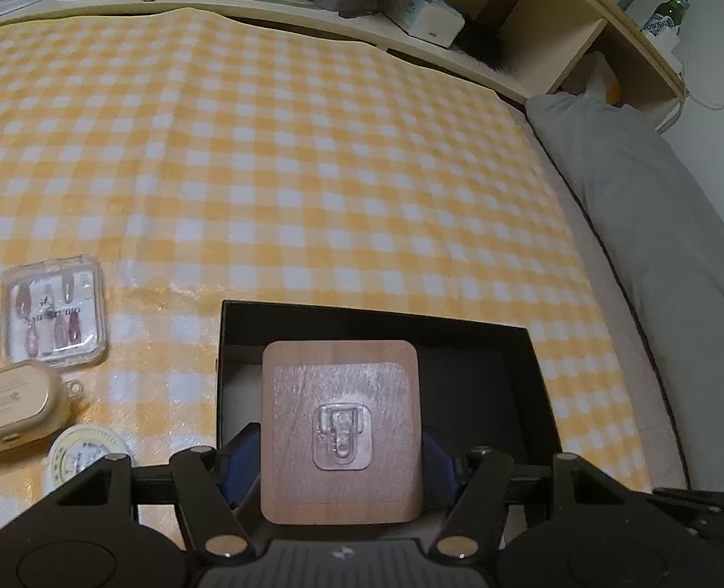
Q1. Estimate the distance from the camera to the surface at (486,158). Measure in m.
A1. It's about 0.474 meters away.

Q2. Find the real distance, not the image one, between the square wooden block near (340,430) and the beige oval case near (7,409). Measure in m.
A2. That's roughly 0.169 meters.

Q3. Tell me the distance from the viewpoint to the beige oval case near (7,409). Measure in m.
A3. Approximately 0.127 meters.

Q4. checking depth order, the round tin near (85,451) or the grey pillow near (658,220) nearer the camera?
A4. Going with the round tin.

